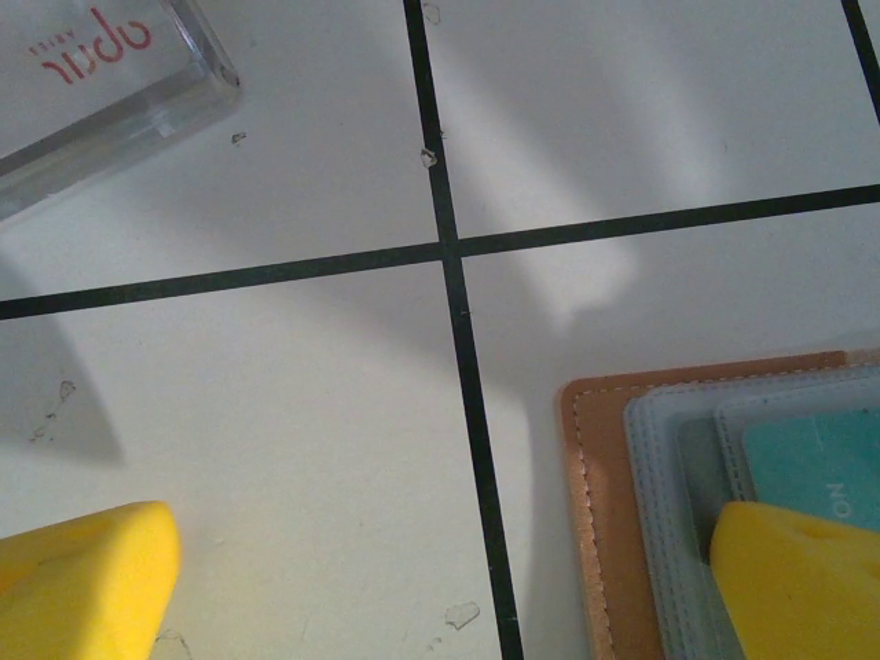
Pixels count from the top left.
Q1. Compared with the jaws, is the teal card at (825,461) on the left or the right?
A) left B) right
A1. B)

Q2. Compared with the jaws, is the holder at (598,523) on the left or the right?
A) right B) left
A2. A)

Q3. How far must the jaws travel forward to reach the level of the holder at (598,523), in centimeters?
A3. 0.7 cm.

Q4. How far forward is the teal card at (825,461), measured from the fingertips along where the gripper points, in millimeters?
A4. 5 mm.

